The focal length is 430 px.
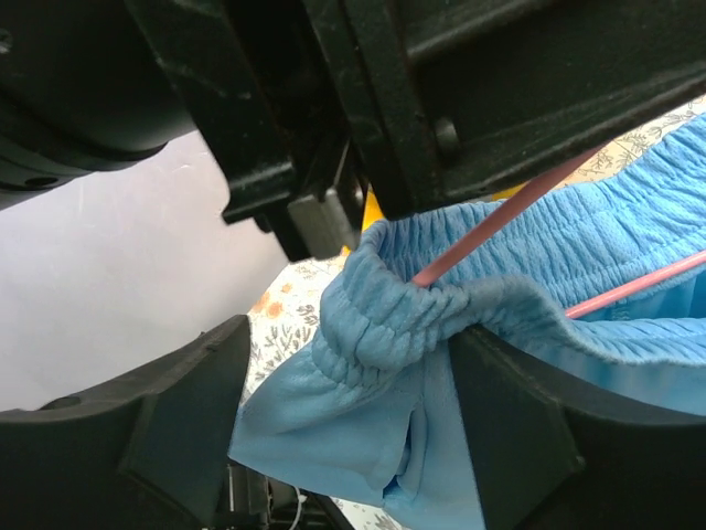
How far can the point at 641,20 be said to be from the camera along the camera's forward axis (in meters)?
0.061

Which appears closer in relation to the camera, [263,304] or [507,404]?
[507,404]

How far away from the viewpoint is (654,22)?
62mm

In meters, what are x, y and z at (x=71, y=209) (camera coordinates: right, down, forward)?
(-0.331, -0.071, 0.502)

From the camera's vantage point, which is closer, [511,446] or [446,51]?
[446,51]

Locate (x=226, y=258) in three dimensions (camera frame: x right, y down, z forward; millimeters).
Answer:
(-194, -17, 664)

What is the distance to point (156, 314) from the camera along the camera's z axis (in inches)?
24.77

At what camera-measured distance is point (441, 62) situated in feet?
0.209

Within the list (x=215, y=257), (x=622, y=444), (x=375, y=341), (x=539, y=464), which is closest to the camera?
(x=622, y=444)

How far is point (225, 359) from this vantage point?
4.73 inches

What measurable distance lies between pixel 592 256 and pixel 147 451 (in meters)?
0.185

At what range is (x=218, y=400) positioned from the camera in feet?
0.378

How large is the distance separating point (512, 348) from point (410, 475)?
3.07 inches

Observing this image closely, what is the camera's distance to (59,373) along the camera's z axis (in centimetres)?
57.8

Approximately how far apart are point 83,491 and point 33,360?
2.033ft

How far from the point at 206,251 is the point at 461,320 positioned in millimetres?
572

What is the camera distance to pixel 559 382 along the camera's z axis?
3.44 inches

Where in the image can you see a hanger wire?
(496, 221)

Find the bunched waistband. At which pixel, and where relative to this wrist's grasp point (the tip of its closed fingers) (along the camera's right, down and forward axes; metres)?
(408,332), offset (0.016, -0.002, -0.032)
